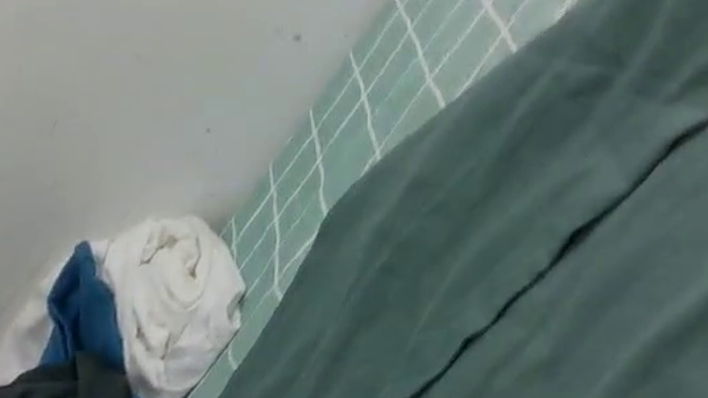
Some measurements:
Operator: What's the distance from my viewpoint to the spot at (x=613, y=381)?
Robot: 14.3 in
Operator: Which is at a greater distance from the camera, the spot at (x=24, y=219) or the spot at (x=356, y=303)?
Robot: the spot at (x=24, y=219)
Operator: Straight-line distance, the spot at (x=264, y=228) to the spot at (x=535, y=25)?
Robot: 10.2 in
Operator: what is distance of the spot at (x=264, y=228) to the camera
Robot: 29.7 in
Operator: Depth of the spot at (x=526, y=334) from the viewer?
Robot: 16.6 in
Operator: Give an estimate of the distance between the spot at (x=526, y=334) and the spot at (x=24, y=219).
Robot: 19.4 in
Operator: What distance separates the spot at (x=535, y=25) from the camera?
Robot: 22.0 in
